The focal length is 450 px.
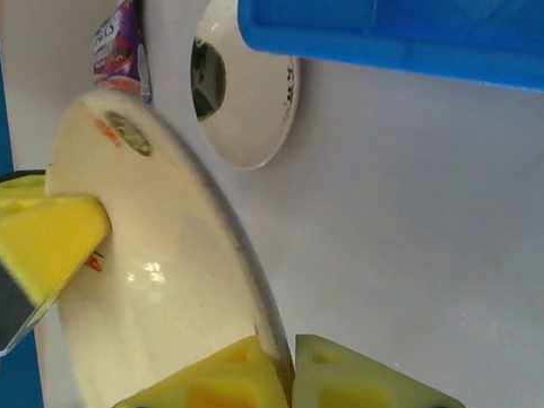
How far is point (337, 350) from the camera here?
0.082 meters

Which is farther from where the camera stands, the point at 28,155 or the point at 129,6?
the point at 28,155

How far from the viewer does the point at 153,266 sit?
0.513 ft

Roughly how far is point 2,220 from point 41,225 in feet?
0.039

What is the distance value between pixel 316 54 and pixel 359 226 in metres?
0.154

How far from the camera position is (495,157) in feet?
0.761

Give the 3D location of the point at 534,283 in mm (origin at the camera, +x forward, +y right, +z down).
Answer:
(227, 137, 41)

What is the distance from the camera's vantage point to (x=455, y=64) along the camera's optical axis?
14.3 cm

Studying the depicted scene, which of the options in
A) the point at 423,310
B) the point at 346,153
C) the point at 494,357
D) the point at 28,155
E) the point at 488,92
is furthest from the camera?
the point at 28,155

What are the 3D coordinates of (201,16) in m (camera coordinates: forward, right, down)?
(0.398, -0.063, -0.169)

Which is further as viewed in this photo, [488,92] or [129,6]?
[129,6]

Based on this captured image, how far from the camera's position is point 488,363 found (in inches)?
10.03

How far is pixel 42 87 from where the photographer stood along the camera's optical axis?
59.9 centimetres

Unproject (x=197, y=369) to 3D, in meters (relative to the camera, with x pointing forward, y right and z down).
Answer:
(0.075, -0.013, 0.028)

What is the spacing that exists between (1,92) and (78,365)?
0.517 metres

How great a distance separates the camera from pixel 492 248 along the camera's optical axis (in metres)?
0.242

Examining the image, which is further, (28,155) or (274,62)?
(28,155)

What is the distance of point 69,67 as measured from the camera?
61.1 cm

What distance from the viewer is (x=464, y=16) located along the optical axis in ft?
0.754

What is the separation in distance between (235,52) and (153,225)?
279mm

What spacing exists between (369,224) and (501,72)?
7.22 inches

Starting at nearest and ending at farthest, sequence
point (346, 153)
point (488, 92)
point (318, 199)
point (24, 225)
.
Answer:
point (24, 225), point (488, 92), point (346, 153), point (318, 199)

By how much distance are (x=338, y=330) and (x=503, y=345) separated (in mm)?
131
